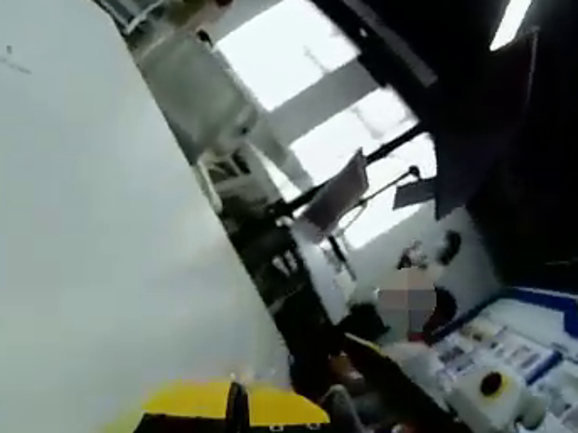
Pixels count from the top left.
Question: Say whether the spot at (187, 14) is located less than 1 metre from the camera that shot this. Yes or no?
Answer: No.

Question: Which is nearer to the camera, would you say: the spot at (482, 416) or the spot at (364, 90)?
Answer: spot at (482, 416)

Question: Estimate depth: the spot at (295, 110). (in m)
Answer: 4.87

Question: The spot at (295, 110) from the spot at (255, 95), distance (m)?
Answer: 0.65

Question: Given 9 metres, is the spot at (381, 260) nearer the camera than that? Yes or no?
Answer: Yes.

Question: Quick one: depth of the spot at (395, 91) (m)?
Answer: 4.69

